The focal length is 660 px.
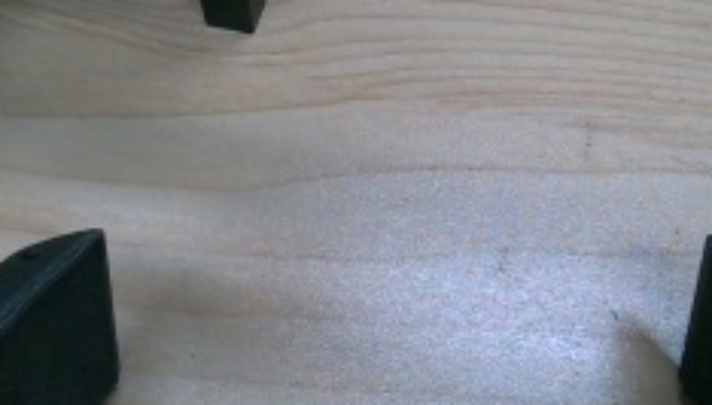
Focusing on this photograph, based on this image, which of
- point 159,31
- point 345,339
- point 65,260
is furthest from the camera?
point 159,31

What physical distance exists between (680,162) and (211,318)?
10.5cm

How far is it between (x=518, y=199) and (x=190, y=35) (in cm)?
8.7

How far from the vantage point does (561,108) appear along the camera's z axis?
15.1 centimetres

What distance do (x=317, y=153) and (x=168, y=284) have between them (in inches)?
1.67

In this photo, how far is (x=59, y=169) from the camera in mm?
146

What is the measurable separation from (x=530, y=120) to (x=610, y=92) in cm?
2.0

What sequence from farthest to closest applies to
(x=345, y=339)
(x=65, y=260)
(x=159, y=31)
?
(x=159, y=31) → (x=345, y=339) → (x=65, y=260)

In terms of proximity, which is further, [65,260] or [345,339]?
[345,339]

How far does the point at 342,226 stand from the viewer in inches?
5.51

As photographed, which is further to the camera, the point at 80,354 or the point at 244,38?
the point at 244,38

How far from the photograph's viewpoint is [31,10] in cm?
16.4

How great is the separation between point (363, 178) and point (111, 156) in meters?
0.057

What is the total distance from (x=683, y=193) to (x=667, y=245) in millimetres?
13

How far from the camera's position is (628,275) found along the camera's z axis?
0.443 feet

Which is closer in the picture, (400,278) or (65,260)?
(65,260)

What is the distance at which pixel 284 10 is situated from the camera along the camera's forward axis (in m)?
0.163

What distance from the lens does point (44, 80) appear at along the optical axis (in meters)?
0.155

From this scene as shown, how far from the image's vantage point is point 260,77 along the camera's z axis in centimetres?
15.5

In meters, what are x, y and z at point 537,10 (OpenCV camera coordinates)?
(0.044, -0.047, 0.163)

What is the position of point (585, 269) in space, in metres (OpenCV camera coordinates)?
(0.047, 0.014, 0.135)

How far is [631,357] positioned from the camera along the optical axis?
128 millimetres

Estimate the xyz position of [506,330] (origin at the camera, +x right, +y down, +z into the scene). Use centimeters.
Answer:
(3.0, 2.5, 13.1)
